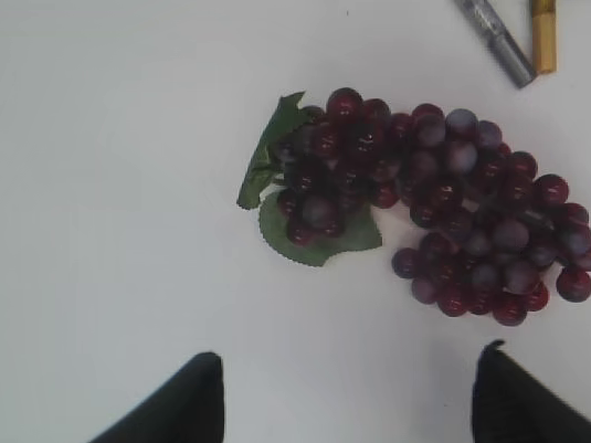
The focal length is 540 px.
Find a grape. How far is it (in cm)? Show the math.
Pixel: (574, 284)
Edge pixels: (567, 299), (582, 270)
Apparent size = √((582 - 567)² + (299 - 270)²) = 33 px
Actual size ≈ 1.7 cm
Distance from the camera = focal length · actual size / apparent size = 540 · 1.7 / 33 = 27.8 cm
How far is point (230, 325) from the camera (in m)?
0.35
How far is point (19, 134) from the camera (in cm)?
36.7
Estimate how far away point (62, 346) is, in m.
0.36
